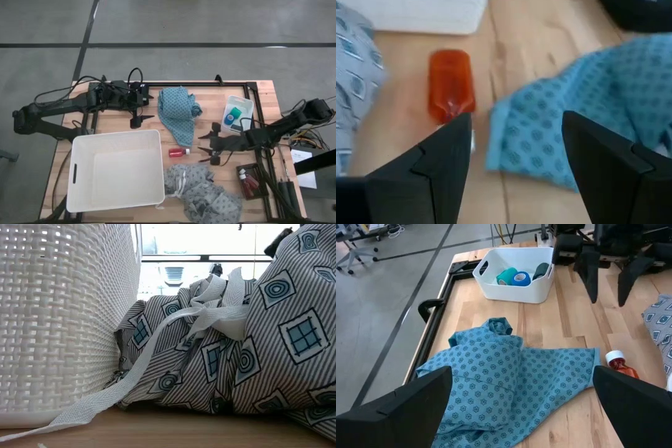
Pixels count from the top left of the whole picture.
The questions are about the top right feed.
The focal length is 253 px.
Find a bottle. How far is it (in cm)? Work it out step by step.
Pixel: (452, 84)
Edges: (428, 87), (474, 87)
Size in pixels = 474 - 428 = 46 px
True size ≈ 4.1 cm
Depth = focal length · true size / size in pixels = 253 · 4.1 / 46 = 22.6 cm
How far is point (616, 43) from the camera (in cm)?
39.1
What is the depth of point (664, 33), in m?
0.432
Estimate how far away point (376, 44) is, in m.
0.272
